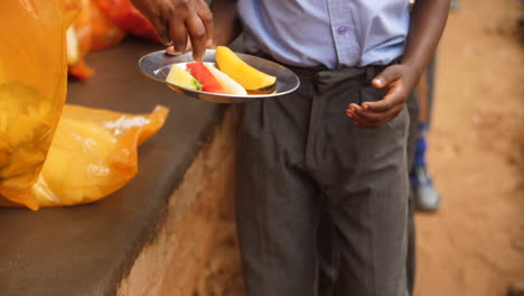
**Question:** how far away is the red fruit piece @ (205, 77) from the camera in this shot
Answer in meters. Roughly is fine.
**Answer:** Approx. 1.3 m

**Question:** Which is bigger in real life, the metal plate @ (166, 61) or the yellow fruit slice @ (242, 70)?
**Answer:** The metal plate

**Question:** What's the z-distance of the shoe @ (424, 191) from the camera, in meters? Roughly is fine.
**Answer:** Approx. 2.5 m

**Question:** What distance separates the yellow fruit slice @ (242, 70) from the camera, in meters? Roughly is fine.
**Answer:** Approx. 1.3 m

